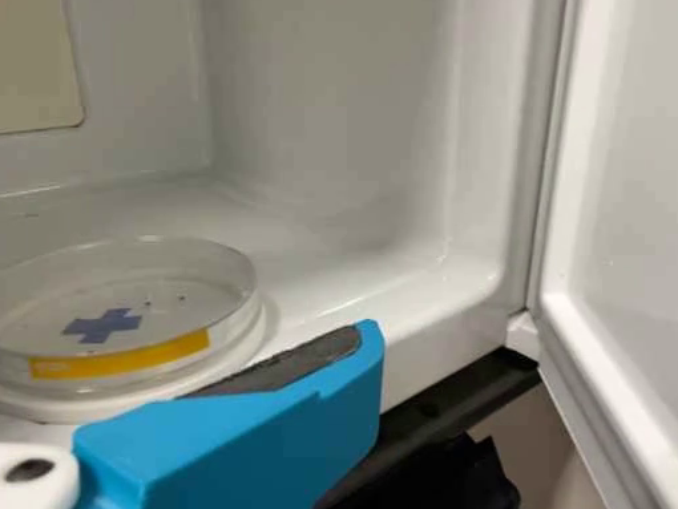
1. How far is the surface at [593, 152] located from the surface at [150, 358] in cm?
roughly 16.0 cm
2. How far apart are the dish seen at [107, 324] and the surface at [72, 117] in real space, point to point in cm? If it isn't there, say "can't see it".
roughly 20.6 cm
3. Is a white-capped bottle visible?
no
